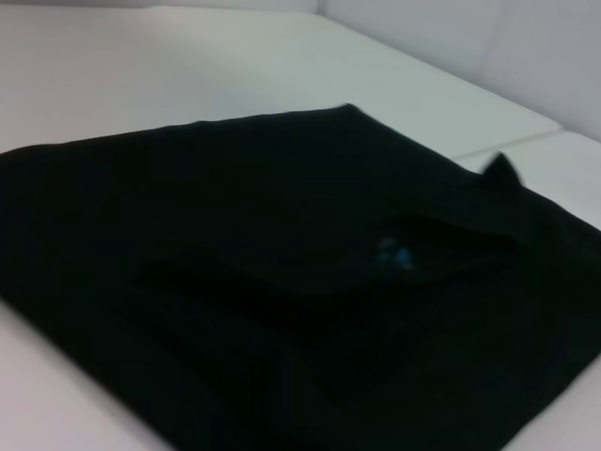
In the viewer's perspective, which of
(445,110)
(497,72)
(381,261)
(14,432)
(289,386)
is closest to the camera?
(14,432)

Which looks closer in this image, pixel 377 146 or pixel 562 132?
pixel 377 146

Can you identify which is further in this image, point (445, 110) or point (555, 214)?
point (445, 110)

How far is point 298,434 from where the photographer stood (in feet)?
0.958

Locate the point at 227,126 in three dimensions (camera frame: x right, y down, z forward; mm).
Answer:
(-71, -110, 609)

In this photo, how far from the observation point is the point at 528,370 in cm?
37.4

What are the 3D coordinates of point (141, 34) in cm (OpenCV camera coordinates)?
(-21.8, -27.8, 82.2)

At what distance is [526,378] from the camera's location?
0.366m

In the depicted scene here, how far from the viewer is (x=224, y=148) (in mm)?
561

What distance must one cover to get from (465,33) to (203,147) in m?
0.647

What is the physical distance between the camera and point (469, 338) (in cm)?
39.0

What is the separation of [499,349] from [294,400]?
6.24 inches

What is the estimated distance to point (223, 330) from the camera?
345mm

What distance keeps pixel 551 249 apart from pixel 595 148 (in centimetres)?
39.9

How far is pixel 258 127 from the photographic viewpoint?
2.048ft

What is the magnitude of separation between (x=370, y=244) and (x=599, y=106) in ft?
1.974

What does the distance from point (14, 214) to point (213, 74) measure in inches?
16.04

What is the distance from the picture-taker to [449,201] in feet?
1.846

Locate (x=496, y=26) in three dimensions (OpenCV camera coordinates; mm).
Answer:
(336, -338, 962)

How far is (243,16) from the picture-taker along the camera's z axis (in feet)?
3.463

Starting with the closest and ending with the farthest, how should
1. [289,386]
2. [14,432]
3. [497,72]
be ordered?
1. [14,432]
2. [289,386]
3. [497,72]

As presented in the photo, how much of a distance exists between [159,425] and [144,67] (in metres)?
0.537

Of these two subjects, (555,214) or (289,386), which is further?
(555,214)
